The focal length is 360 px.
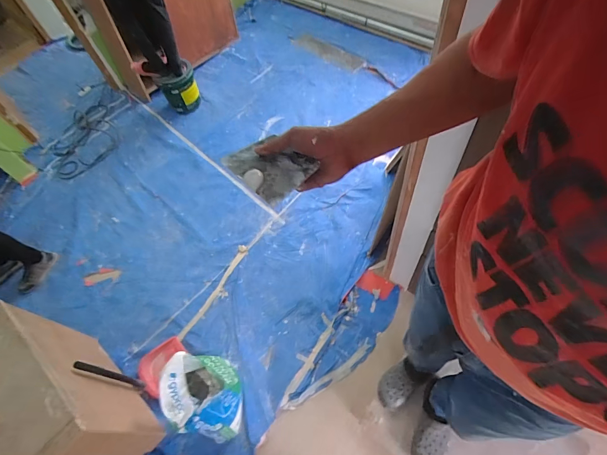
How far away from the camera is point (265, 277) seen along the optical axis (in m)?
2.12

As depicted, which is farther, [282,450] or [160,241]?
[160,241]

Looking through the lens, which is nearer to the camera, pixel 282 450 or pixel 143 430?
pixel 143 430

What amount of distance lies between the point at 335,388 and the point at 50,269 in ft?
6.09

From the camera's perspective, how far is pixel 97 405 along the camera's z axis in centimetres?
130.1

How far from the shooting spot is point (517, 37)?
10.80 inches

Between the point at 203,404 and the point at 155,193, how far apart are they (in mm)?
1540

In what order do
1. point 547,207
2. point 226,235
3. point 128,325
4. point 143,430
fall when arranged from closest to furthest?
point 547,207 → point 143,430 → point 128,325 → point 226,235

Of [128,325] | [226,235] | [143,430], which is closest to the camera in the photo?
[143,430]

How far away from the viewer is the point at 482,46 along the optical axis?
0.33 metres

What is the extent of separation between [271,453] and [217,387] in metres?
0.60

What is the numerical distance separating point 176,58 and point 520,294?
2757 millimetres

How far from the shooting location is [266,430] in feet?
5.68

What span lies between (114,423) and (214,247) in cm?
113.4

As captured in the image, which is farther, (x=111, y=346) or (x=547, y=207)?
(x=111, y=346)

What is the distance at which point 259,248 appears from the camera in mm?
2208

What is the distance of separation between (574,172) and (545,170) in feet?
0.07

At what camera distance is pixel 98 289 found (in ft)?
7.00

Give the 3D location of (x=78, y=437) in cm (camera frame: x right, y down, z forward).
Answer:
(-71.8, 67.2, 113.9)

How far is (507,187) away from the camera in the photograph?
0.28 metres

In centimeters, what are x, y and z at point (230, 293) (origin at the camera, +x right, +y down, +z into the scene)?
(-42.3, 38.1, 206.8)

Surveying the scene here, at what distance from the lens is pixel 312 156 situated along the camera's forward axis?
0.49 meters

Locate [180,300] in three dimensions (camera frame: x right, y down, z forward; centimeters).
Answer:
(-72.3, 42.9, 210.0)
